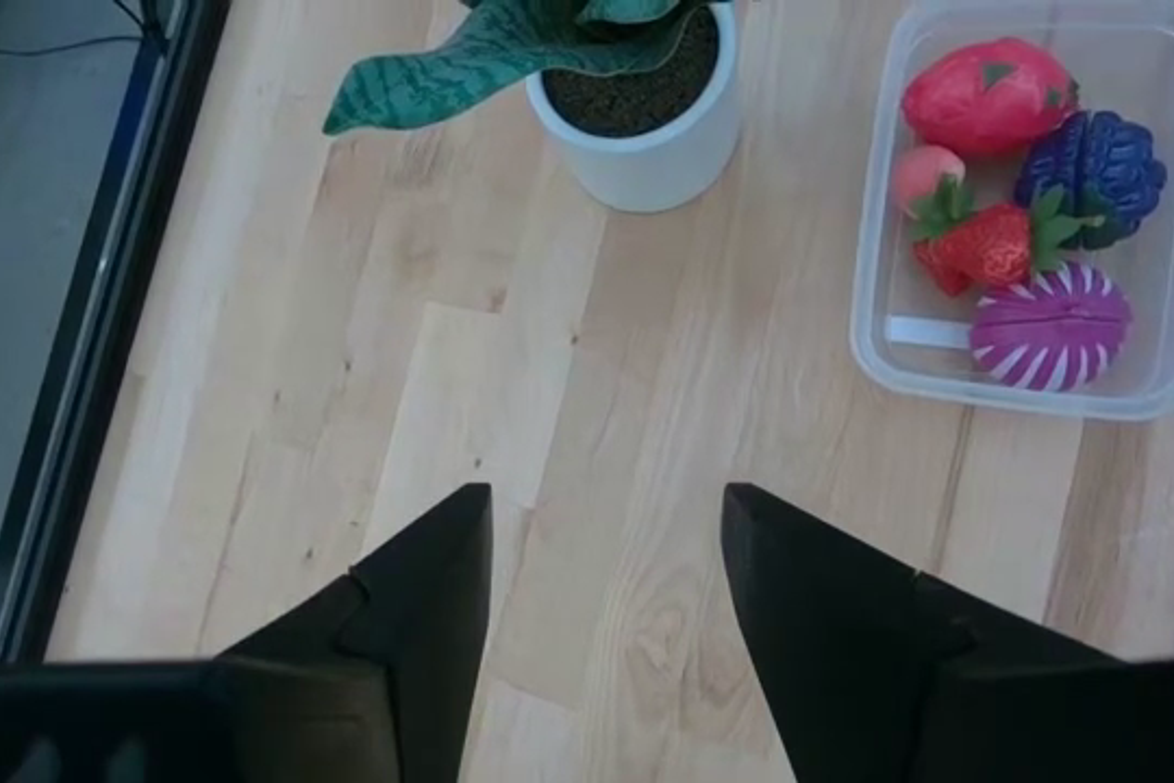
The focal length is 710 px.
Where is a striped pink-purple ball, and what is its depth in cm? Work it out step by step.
Location: (1048, 333)
Endpoints: (1031, 277), (1072, 387)
Size in pixels = √((1072 − 1031)² + (387 − 277)²) = 117 px
Physical size ≈ 4.8 cm
Depth = focal length × physical size / size in pixels = 710 × 4.8 / 117 = 29.1 cm
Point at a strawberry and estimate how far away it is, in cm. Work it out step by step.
Location: (990, 98)
Endpoints: (958, 50), (1023, 148)
Size in pixels = √((1023 − 958)² + (148 − 50)²) = 118 px
Physical size ≈ 5.0 cm
Depth = focal length × physical size / size in pixels = 710 × 5.0 / 118 = 30.1 cm
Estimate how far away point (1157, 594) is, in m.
0.29
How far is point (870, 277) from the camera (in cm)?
30.3
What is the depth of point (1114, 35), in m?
0.32
